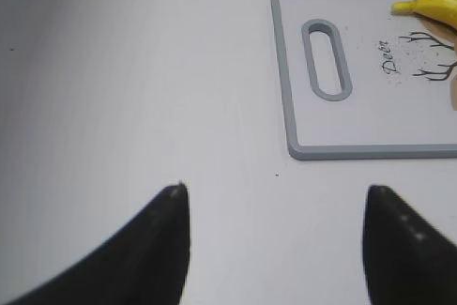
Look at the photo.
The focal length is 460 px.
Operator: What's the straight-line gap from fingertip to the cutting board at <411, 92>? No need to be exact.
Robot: About 35 cm
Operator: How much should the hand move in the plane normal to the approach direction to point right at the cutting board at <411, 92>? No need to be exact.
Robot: 13 cm right; 8 cm down
